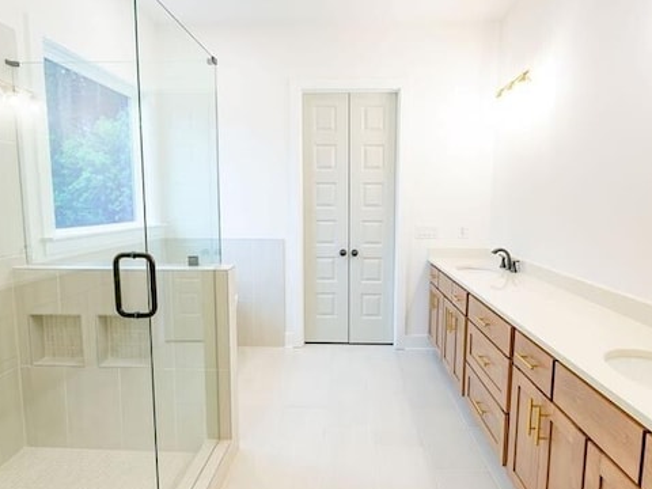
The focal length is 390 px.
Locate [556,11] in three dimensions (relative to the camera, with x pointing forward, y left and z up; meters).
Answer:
(2.38, -1.44, 1.45)

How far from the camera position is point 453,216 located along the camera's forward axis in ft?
11.4

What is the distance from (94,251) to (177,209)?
541 millimetres

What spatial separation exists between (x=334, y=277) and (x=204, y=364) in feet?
5.98

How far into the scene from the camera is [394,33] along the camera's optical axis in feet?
11.1

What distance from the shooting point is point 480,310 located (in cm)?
218

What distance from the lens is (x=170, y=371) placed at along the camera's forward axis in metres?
2.13

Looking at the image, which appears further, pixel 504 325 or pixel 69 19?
pixel 69 19

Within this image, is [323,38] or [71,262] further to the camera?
[323,38]

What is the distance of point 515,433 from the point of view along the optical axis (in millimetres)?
1711

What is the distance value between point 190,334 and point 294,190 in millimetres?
1756

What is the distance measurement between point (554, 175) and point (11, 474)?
10.9ft

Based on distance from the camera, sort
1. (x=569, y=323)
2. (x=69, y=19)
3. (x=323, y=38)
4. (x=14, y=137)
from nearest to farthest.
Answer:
(x=569, y=323)
(x=14, y=137)
(x=69, y=19)
(x=323, y=38)

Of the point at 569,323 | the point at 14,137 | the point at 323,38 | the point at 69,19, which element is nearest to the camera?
the point at 569,323

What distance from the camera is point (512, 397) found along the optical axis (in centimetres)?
174

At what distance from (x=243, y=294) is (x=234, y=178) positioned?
108cm

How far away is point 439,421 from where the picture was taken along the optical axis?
2467 millimetres

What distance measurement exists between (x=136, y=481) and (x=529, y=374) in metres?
1.86

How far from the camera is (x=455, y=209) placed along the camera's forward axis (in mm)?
3473

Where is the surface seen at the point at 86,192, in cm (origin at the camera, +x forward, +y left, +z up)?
(241, 145, 32)

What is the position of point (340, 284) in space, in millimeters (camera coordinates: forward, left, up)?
(3776, -144, -389)

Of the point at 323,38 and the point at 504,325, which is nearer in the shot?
the point at 504,325

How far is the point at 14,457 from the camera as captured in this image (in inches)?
79.3
